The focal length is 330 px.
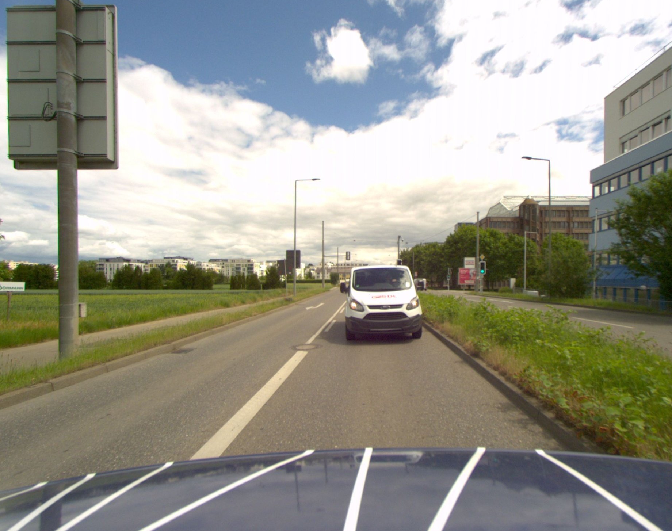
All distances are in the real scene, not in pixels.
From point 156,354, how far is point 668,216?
17.1 metres

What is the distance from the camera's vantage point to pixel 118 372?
658 cm

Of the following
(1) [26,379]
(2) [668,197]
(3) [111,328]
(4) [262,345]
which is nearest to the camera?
(1) [26,379]

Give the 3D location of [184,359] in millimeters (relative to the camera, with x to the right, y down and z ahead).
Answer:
(-3362, 2143, 7817)

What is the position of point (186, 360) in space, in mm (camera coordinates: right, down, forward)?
(-3247, 2127, 7650)

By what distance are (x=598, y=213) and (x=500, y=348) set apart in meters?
36.6

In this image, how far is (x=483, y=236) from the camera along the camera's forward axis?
64.6 metres

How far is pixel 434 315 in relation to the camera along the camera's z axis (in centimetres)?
964

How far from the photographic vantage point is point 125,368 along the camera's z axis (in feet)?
22.3

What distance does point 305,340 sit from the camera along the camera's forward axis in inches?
372

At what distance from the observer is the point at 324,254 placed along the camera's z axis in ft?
173

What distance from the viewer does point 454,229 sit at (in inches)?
2812

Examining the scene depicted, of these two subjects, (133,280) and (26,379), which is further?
(133,280)

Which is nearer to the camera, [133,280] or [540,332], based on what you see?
[540,332]

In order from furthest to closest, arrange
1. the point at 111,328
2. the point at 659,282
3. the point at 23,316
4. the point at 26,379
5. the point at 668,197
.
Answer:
the point at 23,316
the point at 111,328
the point at 659,282
the point at 668,197
the point at 26,379

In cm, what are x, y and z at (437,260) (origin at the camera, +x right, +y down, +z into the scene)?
(2399, -99, 7547)

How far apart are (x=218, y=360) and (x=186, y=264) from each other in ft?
218

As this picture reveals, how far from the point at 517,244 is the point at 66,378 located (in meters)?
64.3

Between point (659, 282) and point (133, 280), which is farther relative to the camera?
point (133, 280)

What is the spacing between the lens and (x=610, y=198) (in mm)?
30687

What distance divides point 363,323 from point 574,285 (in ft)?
60.3

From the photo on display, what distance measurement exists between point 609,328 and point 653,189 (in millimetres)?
6041

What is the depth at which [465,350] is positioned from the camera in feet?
20.8
